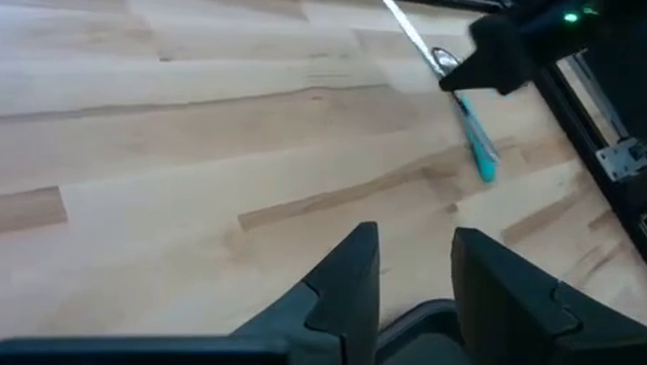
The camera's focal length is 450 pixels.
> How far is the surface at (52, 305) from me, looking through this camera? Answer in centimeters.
25.6cm
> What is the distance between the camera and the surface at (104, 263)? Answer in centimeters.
27.6cm
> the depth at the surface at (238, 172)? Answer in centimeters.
34.4cm
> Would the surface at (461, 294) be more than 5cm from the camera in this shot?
Yes
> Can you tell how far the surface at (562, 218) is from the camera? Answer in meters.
0.538m
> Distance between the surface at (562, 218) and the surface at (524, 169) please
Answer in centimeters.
7.7cm
